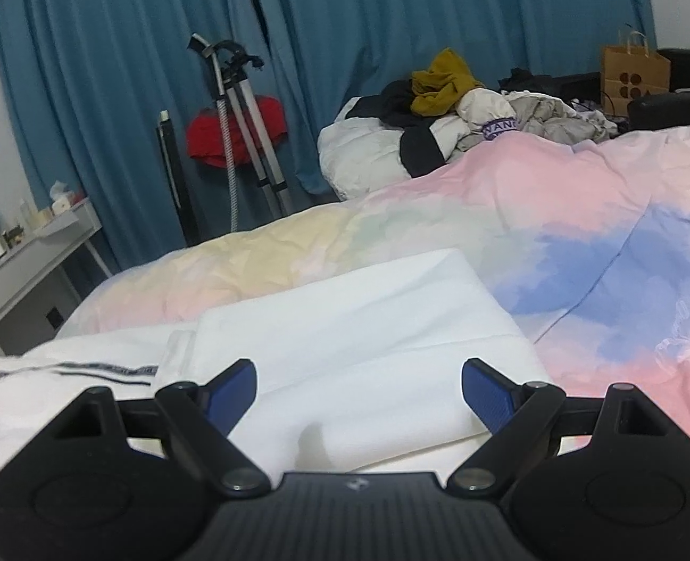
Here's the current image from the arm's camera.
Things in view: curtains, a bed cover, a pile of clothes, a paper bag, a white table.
which one closer to camera, point (540, 204) or the tripod located at (242, 117)?
Answer: point (540, 204)
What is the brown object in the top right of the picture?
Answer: It is a brown paper bag with handles.
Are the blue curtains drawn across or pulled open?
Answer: The blue curtains are drawn across.
Roughly how far is the tripod located at (242, 117) from the pastel duvet located at (620, 261) in the actual scene?
Answer: 1.390 meters
The pastel duvet located at (620, 261) — depth?
Answer: 0.337 meters
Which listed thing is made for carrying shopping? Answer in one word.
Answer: Bag
Camera-to-point (450, 33) range?
Answer: 1.307 meters
